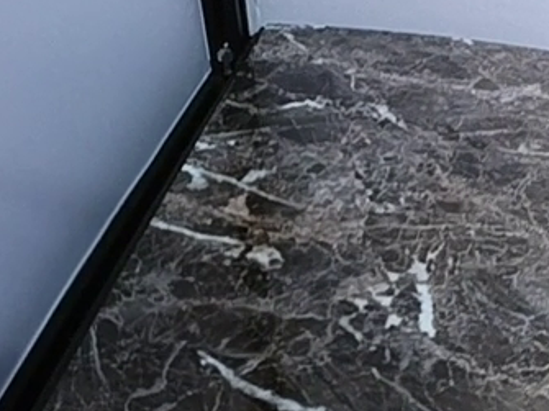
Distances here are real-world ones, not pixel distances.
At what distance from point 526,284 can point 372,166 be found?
103mm

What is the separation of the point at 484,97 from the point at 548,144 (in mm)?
56

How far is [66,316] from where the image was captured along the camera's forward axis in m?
0.256

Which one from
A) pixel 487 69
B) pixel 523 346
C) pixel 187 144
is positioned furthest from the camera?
pixel 487 69

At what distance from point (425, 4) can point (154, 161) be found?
0.244 m

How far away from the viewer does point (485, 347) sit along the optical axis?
0.674 feet

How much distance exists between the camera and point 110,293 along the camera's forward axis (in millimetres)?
237

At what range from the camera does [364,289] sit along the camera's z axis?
23.2cm

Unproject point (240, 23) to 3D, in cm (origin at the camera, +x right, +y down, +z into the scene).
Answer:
(-2.6, -15.1, 45.3)

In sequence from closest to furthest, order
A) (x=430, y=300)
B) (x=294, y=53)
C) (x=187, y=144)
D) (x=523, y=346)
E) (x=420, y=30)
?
1. (x=523, y=346)
2. (x=430, y=300)
3. (x=187, y=144)
4. (x=294, y=53)
5. (x=420, y=30)

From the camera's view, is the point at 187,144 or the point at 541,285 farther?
the point at 187,144

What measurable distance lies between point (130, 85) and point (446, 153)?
19.1cm

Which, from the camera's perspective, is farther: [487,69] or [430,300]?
[487,69]

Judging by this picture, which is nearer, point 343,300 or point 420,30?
point 343,300

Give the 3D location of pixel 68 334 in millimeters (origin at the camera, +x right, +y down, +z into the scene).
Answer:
(-93, 60, 240)

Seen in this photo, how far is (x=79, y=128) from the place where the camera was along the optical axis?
284mm

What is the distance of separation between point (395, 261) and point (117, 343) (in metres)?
0.123

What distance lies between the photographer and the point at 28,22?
0.756 ft

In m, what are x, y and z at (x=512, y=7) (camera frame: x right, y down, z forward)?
(0.189, -0.152, 0.397)

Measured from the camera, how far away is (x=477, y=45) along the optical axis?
1.284 feet

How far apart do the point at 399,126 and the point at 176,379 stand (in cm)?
19.3

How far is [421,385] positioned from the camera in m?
0.196

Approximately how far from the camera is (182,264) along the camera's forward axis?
24.8 cm
